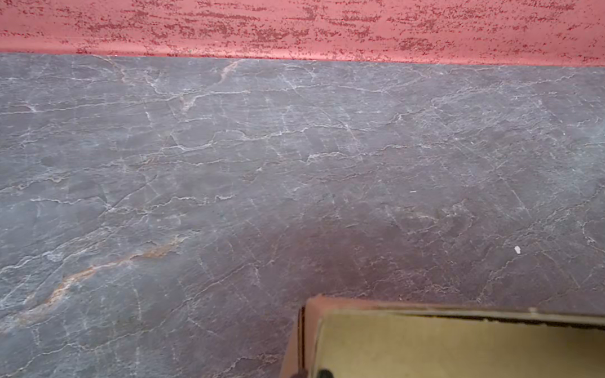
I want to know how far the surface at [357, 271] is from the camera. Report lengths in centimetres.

Roughly 29.3 cm.

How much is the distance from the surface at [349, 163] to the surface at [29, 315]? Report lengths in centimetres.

About 26.7 cm, straight-line.

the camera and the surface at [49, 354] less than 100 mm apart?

nope

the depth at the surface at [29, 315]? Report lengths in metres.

About 0.243 m from the camera.

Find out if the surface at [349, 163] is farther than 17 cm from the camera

yep

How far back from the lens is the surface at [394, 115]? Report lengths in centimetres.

It's roughly 42.6 cm from the lens.

